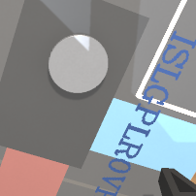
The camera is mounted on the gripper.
The distance from the camera to the surface at (192, 162) is 13 cm.
As for the surface at (21, 185) and the surface at (34, 18), the farther away is the surface at (21, 185).
The distance between the lens and the coin @ (78, 63) is 11 cm.
